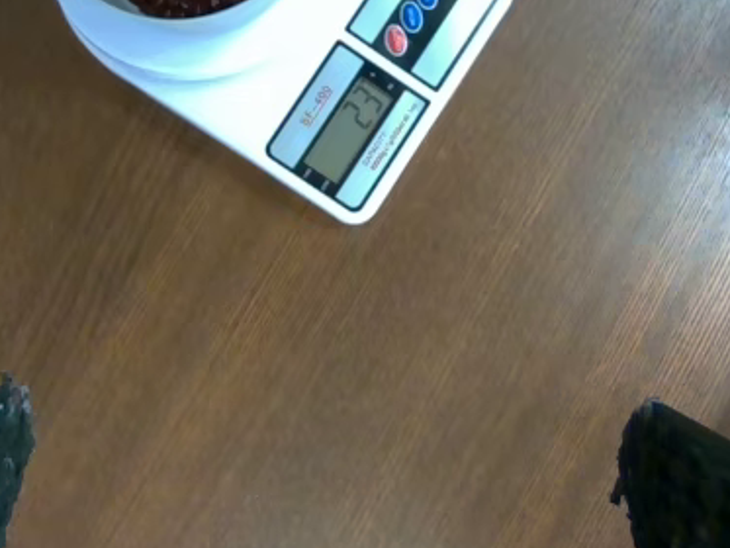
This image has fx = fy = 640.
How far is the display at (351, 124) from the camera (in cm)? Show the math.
True size ≈ 5.2 cm
Opposite edges: (319, 173), (377, 87)
Size in the image = sqrt((377 - 319)^2 + (173 - 87)^2) = 104 px
Distance from the camera = focal length * true size / size in the image = 640 * 5.2 / 104 = 32.0 cm
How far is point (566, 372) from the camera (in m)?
0.32
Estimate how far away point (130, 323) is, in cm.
32.5
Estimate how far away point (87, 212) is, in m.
0.33
